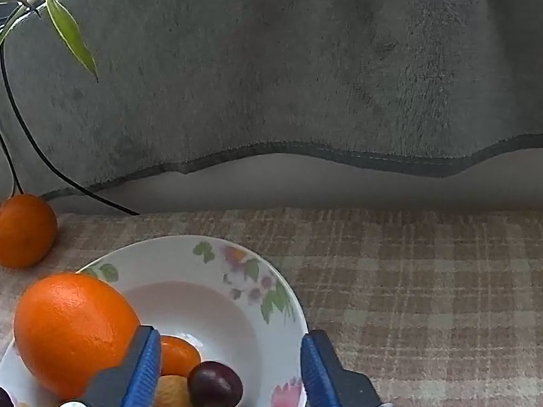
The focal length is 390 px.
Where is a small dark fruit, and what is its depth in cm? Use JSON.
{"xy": [216, 386], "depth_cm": 15.5}
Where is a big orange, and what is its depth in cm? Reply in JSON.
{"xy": [75, 326], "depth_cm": 16.4}
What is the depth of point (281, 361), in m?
0.161
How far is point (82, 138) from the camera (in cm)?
32.0
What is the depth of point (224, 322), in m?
0.202
